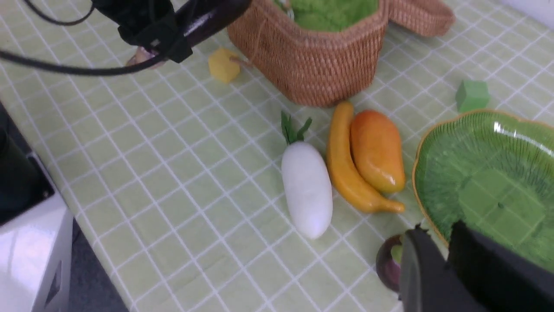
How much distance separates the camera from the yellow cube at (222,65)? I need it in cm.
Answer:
About 61.9 cm.
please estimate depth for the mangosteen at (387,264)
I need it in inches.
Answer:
17.0 in.
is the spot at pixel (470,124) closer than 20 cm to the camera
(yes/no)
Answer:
no
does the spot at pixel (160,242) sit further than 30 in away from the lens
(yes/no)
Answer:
no
